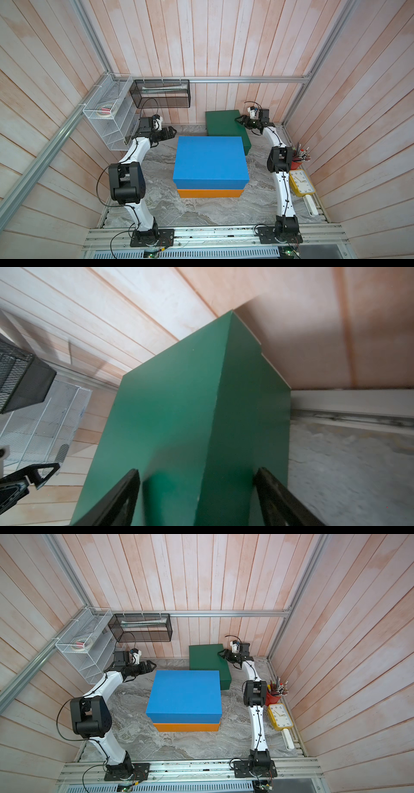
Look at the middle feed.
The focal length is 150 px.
Let me know the depth of the dark green shoebox at [179, 413]. Report lengths in metres. A rough figure will do. Answer in JSON.
=> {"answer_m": 0.10}
What's the tool-frame vertical offset between the gripper's line and the dark green shoebox at [179, 413]? Report lengths in metres. A rough figure will do. Answer in JSON. Count up as positive.
=> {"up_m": 0.03}
The dark green shoebox at [179, 413] left of the gripper? Answer in JSON.
=> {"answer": true}
